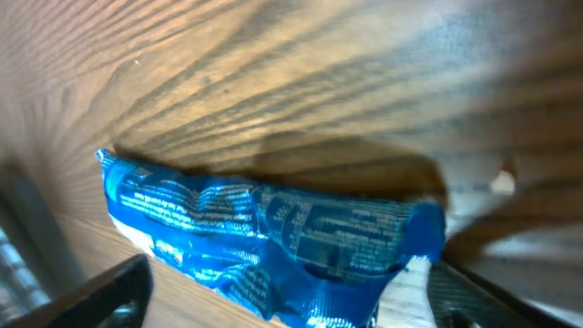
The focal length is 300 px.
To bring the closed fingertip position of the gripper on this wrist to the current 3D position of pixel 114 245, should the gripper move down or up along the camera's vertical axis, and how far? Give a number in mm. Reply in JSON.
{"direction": "down", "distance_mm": 39}

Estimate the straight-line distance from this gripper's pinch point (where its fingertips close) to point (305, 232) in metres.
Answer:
0.014

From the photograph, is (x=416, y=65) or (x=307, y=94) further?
(x=307, y=94)

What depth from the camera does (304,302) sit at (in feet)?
0.295

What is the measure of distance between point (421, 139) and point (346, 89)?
0.026 meters

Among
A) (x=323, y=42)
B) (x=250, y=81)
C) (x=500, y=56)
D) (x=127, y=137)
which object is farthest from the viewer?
(x=127, y=137)

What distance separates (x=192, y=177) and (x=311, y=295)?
8.5 centimetres

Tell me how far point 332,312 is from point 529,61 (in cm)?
8.0

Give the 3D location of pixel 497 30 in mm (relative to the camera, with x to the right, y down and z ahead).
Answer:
(46, -29, 64)

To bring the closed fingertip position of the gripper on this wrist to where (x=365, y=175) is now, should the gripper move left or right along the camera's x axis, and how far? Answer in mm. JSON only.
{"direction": "right", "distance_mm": 25}

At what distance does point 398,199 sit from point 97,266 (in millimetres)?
356

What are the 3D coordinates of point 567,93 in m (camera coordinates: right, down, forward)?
(0.059, -0.015, 0.062)

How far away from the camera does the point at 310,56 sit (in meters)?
0.090

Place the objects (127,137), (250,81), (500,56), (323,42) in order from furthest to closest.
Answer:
(127,137) → (250,81) → (323,42) → (500,56)

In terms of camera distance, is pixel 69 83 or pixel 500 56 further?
pixel 69 83

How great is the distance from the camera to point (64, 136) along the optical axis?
224 mm

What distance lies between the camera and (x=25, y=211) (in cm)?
36.6

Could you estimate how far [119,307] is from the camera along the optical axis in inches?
3.08

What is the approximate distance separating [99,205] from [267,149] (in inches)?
7.88

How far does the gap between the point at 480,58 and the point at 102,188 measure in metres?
0.249

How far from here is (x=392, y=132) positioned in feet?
0.282

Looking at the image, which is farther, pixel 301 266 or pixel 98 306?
pixel 301 266

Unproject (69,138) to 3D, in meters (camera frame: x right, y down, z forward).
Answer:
(-0.165, -0.019, 0.221)

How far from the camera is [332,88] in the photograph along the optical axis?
0.091 metres

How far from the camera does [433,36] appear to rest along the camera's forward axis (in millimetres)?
71

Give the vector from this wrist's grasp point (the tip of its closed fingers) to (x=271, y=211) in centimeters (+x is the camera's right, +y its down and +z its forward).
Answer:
(-0.6, -1.8, 0.9)

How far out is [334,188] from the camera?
0.346 feet
